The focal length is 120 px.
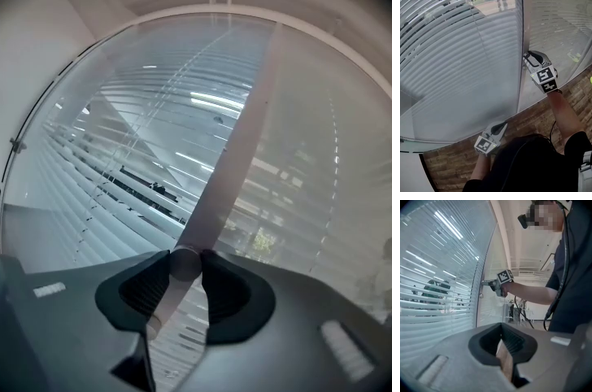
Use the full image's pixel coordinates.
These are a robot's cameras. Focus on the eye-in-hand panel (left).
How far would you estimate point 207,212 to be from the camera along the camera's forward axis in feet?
0.342

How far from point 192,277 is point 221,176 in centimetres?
9.3

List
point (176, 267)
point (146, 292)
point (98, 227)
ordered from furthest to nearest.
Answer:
point (98, 227)
point (176, 267)
point (146, 292)

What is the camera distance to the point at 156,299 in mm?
75

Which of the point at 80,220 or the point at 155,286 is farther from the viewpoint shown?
the point at 80,220

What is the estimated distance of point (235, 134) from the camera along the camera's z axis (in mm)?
112

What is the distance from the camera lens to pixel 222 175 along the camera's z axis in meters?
0.108

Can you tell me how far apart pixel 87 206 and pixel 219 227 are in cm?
20.7

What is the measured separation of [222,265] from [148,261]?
4.9 centimetres

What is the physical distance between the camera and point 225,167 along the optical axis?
4.28 inches

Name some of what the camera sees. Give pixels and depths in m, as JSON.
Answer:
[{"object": "small round knob", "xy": [184, 263], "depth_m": 0.100}]

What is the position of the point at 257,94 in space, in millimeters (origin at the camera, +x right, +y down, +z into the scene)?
(83, -131, 124)

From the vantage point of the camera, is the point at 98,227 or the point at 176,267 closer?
the point at 176,267

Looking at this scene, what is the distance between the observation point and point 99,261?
0.141 m

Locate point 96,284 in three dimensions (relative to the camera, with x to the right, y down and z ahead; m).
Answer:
(-0.047, 0.044, 0.042)

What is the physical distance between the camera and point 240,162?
10.9cm

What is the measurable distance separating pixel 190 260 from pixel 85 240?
17.8 centimetres

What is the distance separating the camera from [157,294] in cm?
7.7
